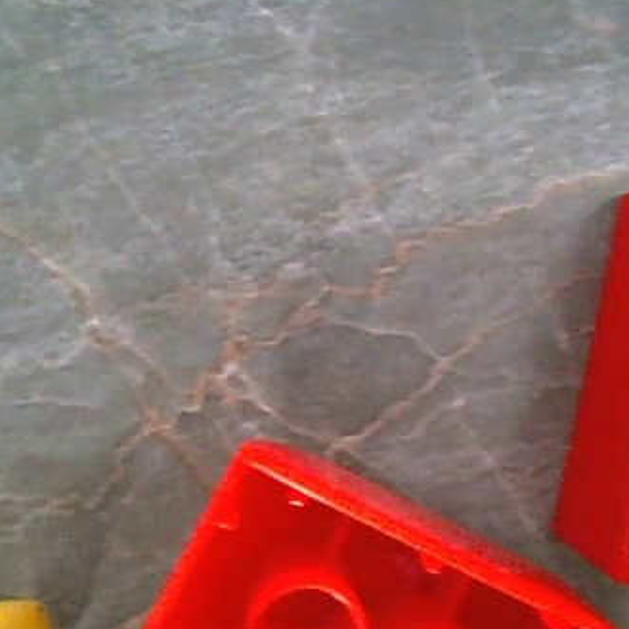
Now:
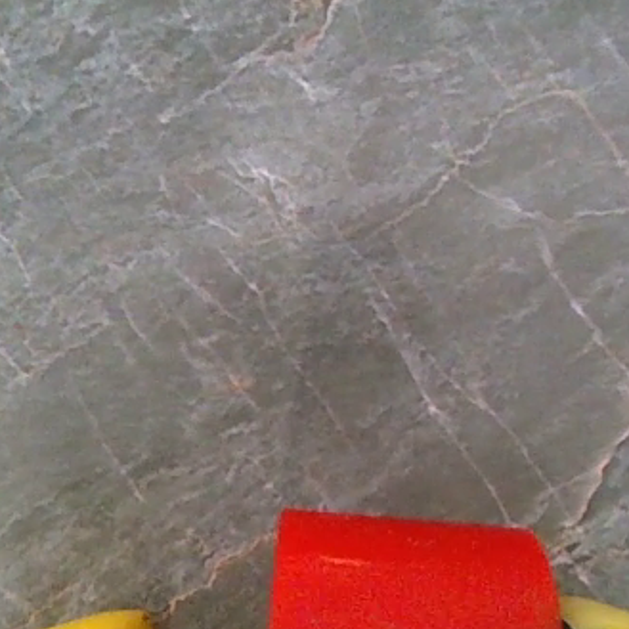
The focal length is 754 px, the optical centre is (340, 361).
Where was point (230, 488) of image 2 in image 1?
[573, 120]
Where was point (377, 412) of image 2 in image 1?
out of view
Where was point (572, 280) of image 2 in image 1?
out of view
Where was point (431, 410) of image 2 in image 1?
out of view
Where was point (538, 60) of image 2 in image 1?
out of view
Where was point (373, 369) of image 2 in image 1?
out of view
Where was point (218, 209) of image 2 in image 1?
out of view
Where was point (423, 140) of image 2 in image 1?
out of view
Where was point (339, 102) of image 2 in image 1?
out of view
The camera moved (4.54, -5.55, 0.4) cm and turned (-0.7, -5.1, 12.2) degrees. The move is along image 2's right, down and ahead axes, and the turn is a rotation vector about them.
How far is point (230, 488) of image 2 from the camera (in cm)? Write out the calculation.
Match in image 1: (573, 120)
Lens distortion: small
Without the rotation = (573, 120) rotated by (0.7, 5.1, -12.2) degrees = (589, 50)
Parallax in y = 50 - 488 = -438 px
Pixels from centre = 50 - 361 = -311 px
Depth = (focal length × move down - pixels from centre × move ahead) / parallax = (754 × (-5.55) - (-311) × 0.4) / (-438) = (-4184.7 - (-124.4)) / (-438) = -4060.3 / (-438) = 9.3 cm
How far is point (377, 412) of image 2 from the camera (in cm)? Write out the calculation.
Match in image 1: out of view, so can't triangulate
Depth ≈ 9.2 cm
